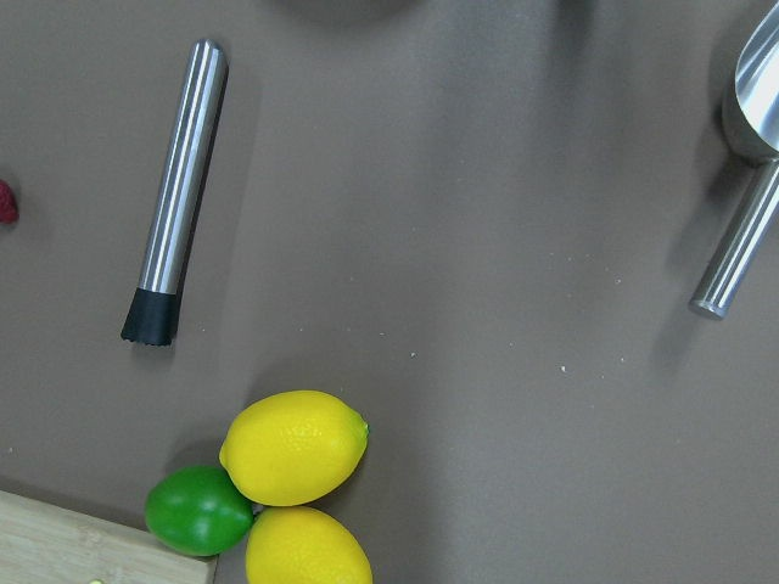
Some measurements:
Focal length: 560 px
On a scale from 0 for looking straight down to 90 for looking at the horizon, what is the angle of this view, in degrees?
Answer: 6
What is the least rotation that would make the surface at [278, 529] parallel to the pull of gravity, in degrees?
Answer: 40
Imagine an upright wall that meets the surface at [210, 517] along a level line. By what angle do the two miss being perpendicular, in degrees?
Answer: 17
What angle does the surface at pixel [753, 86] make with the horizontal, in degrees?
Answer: 29
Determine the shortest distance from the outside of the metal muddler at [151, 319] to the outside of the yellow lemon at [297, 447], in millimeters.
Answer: 75
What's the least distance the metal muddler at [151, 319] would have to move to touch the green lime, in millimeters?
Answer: 79
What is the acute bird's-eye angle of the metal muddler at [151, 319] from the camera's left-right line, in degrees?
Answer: 77
